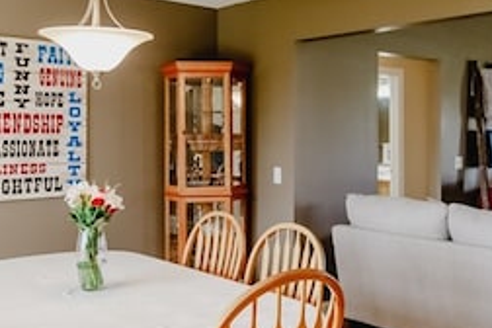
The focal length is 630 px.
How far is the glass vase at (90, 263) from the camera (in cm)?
246.1
